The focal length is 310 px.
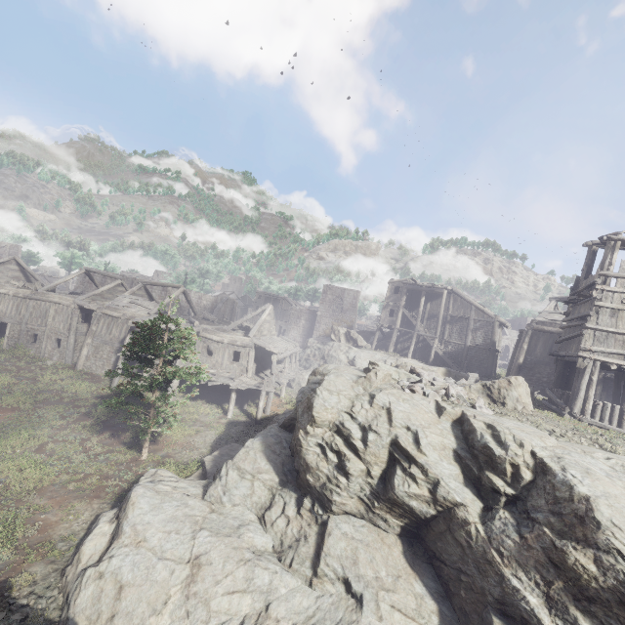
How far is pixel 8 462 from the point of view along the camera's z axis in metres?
13.3

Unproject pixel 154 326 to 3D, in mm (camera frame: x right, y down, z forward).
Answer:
(-7803, 701, 15461)

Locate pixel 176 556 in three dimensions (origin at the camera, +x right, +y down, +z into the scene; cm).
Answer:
(-388, 693, 889)

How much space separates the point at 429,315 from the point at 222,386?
24.5 meters

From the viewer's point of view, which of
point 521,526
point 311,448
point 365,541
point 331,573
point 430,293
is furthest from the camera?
point 430,293

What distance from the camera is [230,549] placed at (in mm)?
9008

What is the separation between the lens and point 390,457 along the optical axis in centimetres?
978

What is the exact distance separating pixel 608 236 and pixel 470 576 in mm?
14972

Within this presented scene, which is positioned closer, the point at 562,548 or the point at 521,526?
the point at 562,548

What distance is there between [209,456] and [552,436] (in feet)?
47.1

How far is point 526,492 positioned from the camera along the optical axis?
7.87 metres

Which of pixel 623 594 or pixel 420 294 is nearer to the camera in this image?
pixel 623 594

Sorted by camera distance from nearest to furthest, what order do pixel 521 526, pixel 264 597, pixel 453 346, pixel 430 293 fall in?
pixel 521 526
pixel 264 597
pixel 453 346
pixel 430 293

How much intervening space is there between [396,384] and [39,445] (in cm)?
1746

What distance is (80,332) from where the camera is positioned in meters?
28.8

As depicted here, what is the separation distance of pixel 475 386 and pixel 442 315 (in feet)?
76.6

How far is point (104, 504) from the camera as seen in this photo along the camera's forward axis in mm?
12234

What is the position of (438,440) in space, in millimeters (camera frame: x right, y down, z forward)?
(3848, 3907, 9508)

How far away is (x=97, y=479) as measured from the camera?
13688 mm

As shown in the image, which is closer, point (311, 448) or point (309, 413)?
point (311, 448)

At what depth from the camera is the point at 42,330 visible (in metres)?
28.3

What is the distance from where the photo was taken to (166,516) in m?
9.94

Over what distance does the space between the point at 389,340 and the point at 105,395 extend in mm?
29716
